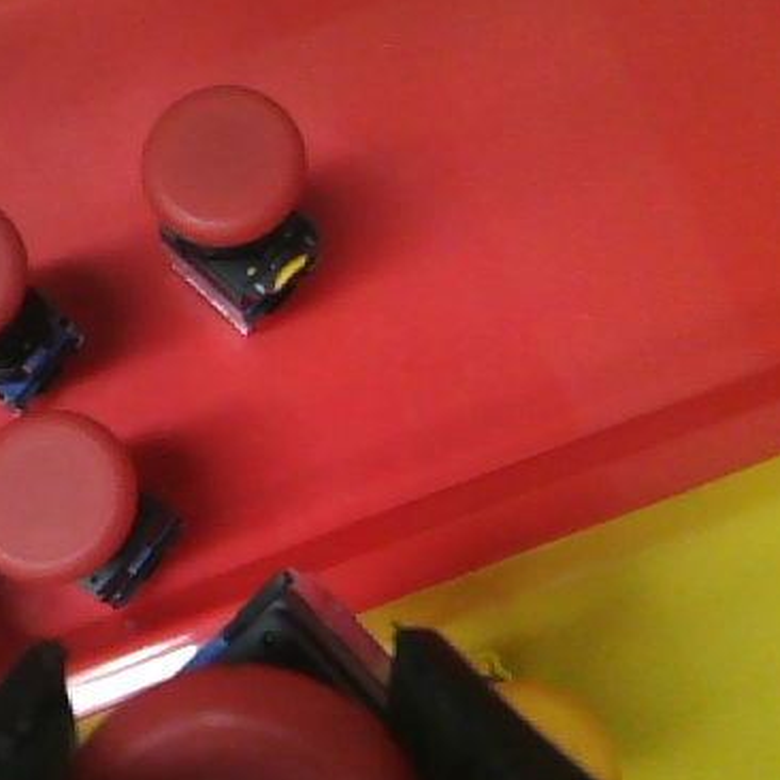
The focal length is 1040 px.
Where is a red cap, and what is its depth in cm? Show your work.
Position in the image: (222, 150)
Opposite edges: (143, 166), (305, 166)
Apparent span = 305 - 143 = 162 px
Real span: about 3.7 cm
Depth = focal length * real span / apparent span = 1040 * 3.7 / 162 = 23.8 cm
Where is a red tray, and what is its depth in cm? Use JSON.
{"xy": [610, 175], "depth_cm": 31.3}
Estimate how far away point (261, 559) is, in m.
0.289
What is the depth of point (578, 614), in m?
0.286
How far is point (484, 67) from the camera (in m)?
0.322
